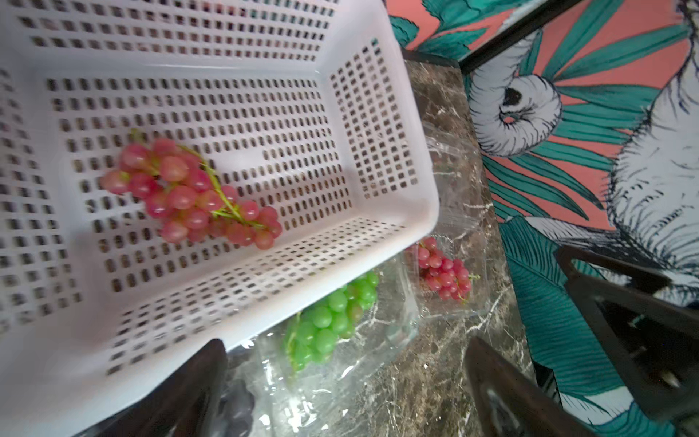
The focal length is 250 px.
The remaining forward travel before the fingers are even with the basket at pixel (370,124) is 26.1 cm.
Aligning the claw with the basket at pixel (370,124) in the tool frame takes 3.4 cm right and 4.0 cm up.
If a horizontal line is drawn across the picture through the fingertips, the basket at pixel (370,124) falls above it.
